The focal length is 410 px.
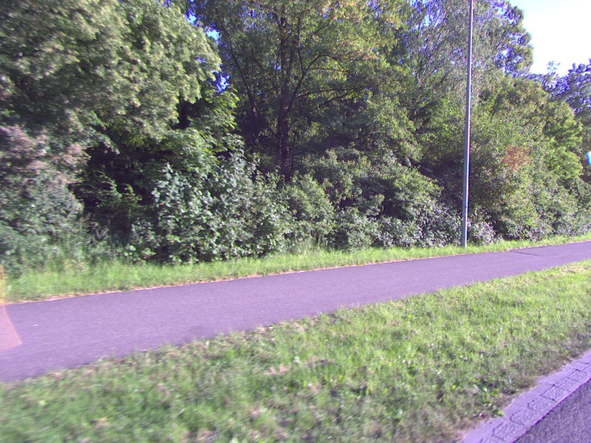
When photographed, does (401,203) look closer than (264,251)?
No

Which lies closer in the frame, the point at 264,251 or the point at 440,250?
the point at 264,251

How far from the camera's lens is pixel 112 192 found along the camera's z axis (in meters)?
11.6

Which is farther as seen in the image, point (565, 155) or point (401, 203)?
point (565, 155)

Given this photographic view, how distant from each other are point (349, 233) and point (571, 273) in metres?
5.70

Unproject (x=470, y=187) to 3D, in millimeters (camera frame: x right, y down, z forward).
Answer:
(7027, -1303, 16087)

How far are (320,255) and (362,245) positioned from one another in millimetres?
2211

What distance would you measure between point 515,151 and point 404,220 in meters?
6.49

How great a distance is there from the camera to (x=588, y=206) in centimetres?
2794

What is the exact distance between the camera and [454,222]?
46.1 feet

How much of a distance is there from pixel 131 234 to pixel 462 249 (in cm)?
1022

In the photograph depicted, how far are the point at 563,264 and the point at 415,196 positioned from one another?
468 cm

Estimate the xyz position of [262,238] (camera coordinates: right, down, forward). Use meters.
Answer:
(-0.82, 0.42, 10.24)

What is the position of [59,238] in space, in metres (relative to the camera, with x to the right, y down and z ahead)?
(-4.84, 0.33, 8.60)

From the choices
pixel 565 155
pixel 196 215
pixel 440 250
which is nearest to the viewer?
pixel 196 215

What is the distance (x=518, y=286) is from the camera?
27.0ft

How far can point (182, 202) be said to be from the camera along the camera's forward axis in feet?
28.1

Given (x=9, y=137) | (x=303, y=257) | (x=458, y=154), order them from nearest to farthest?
(x=9, y=137), (x=303, y=257), (x=458, y=154)

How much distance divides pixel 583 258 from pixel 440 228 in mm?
4739

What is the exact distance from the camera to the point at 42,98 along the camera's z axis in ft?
26.6

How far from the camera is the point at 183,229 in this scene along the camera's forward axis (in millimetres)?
8865

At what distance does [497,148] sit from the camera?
15.2 meters

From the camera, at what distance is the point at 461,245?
1415 cm
